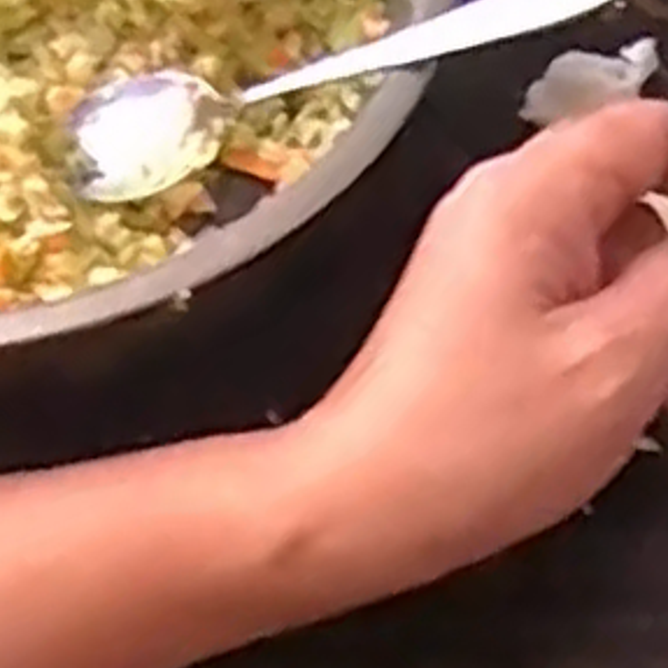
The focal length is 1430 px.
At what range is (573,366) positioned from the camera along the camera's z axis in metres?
0.286

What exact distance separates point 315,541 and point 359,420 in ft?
0.086

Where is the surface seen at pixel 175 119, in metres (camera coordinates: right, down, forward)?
(-0.043, -0.058, 0.388)

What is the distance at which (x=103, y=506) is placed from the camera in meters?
0.304

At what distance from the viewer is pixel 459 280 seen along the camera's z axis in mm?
296

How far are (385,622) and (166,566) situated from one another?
22.0 centimetres

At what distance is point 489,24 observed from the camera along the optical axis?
32.8 centimetres

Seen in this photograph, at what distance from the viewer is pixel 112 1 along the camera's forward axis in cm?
42.7

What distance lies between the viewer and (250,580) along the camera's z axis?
0.301 meters

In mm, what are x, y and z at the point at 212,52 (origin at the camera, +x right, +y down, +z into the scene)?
(-37, -86, 431)

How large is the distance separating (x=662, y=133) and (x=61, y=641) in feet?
0.554

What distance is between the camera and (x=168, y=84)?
1.268 ft

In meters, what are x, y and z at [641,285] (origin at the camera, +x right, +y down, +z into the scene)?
(0.065, -0.010, 0.299)

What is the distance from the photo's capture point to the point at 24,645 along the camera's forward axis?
30.7 cm

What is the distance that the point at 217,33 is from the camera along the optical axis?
0.428 metres
